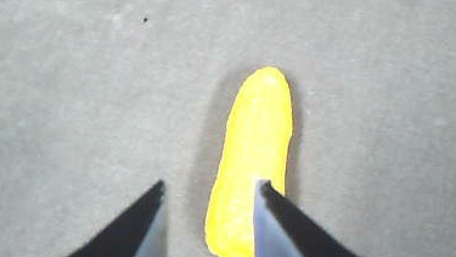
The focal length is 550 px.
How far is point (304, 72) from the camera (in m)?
0.40
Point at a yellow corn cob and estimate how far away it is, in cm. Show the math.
Pixel: (258, 137)
Endpoints: (221, 161), (284, 175)
Size in the image = sqrt((284 - 221)**2 + (175 - 161)**2) = 65 px
Real size ~ 3.9 cm
Depth = focal length * real size / size in the image = 550 * 3.9 / 65 = 33.0 cm
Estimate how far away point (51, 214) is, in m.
0.35
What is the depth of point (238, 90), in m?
0.39
